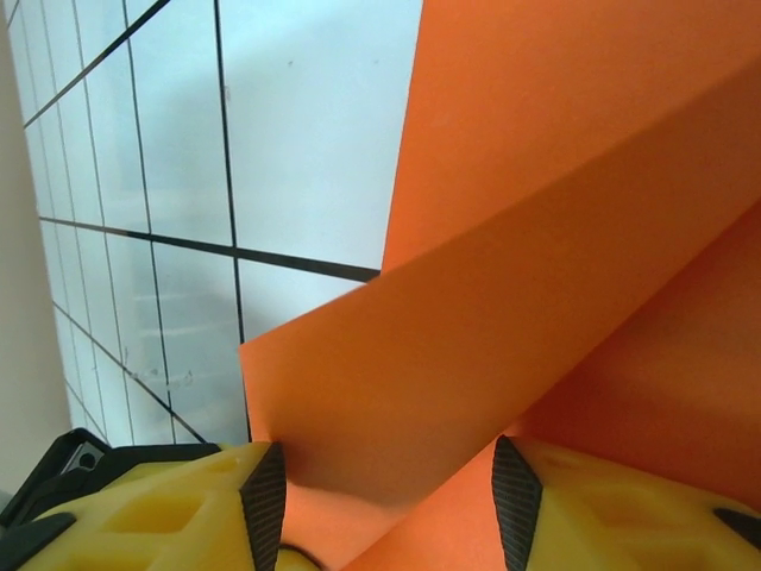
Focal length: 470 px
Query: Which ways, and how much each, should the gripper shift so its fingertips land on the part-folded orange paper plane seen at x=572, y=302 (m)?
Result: 0.026 right / 0.041 up / 0.009 back
